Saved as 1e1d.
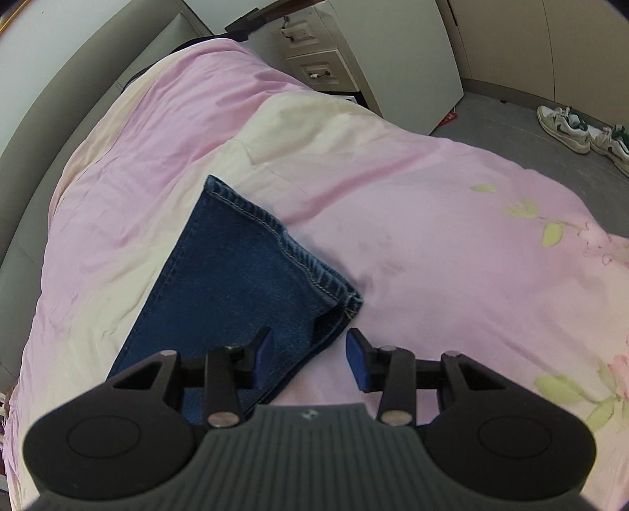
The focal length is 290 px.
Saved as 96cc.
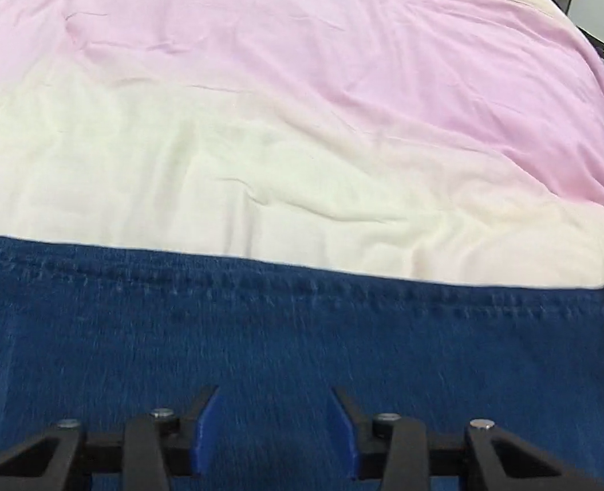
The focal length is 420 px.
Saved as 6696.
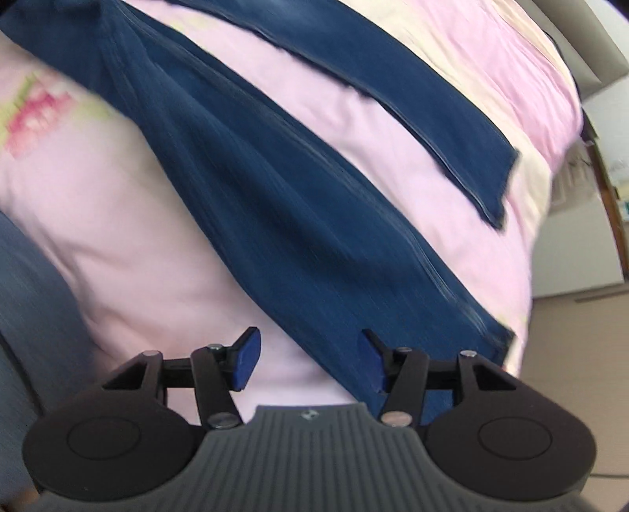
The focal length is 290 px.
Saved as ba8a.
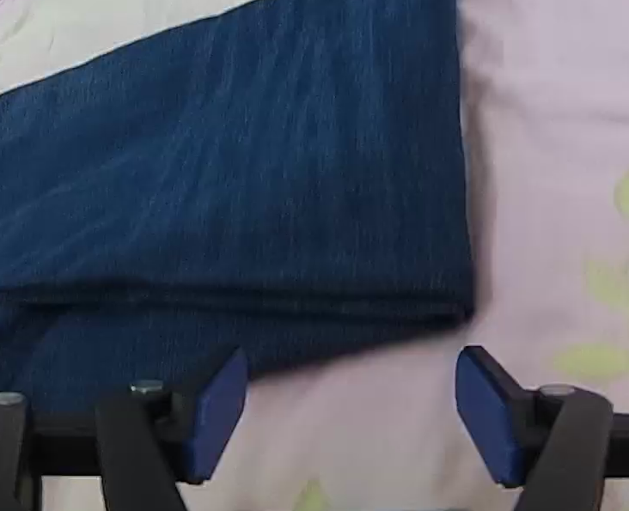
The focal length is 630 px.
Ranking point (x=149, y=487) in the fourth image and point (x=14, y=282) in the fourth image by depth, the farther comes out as point (x=14, y=282) in the fourth image.
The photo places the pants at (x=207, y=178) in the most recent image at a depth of 11.0 inches.
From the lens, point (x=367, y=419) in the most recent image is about 7.8 inches away.
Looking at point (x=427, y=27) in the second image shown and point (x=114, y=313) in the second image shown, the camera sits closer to point (x=114, y=313) in the second image shown.
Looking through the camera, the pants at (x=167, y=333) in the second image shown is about 8.2 inches away.
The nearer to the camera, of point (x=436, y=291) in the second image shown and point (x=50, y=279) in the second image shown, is point (x=50, y=279) in the second image shown.
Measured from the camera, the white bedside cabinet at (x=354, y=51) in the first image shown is 27.6 inches away.
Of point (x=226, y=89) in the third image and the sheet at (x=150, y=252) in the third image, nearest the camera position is the sheet at (x=150, y=252) in the third image.
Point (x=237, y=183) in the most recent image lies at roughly 10.6 inches from the camera.
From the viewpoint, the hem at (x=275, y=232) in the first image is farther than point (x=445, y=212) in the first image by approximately 1.9 inches.
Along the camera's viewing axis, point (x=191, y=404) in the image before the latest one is 6.5 inches out.
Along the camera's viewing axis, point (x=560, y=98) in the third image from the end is 17.5 inches out.
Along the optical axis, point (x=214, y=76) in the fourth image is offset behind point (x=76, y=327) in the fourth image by 2.9 inches.
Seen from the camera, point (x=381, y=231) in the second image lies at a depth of 11.8 inches.
